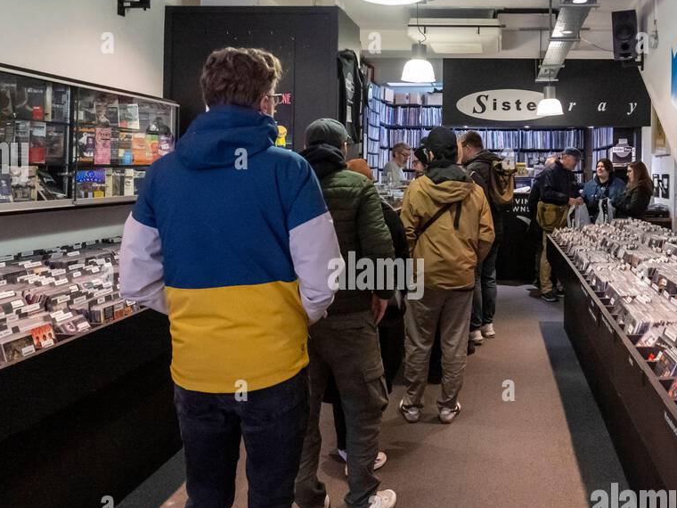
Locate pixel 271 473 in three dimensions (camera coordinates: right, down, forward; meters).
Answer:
(-0.19, 0.62, 1.88)

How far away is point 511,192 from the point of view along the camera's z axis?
629 centimetres

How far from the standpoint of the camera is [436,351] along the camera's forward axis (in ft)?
16.9

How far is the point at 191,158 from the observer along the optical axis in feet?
6.02

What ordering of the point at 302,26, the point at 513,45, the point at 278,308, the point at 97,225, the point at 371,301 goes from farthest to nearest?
the point at 513,45
the point at 302,26
the point at 97,225
the point at 371,301
the point at 278,308

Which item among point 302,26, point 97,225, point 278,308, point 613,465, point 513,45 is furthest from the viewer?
point 513,45

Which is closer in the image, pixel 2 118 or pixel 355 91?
pixel 2 118

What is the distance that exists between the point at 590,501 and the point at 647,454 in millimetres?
461

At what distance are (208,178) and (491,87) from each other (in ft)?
32.4

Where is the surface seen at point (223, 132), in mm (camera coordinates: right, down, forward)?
(-296, -310, 1825)

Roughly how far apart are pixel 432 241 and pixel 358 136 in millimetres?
3759

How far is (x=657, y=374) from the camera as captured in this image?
2.36m

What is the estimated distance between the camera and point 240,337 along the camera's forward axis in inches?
71.6

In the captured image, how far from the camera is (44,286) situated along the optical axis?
336cm

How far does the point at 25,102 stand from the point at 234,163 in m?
2.58

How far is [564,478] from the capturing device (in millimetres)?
3358

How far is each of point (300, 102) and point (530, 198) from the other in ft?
12.6

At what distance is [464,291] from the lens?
160 inches

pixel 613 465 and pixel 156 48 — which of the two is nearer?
pixel 613 465

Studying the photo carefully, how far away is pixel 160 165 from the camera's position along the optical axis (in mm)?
1901

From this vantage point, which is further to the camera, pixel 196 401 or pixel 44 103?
pixel 44 103

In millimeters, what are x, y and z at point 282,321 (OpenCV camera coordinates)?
(-151, 186, 1869)

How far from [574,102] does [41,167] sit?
860 cm
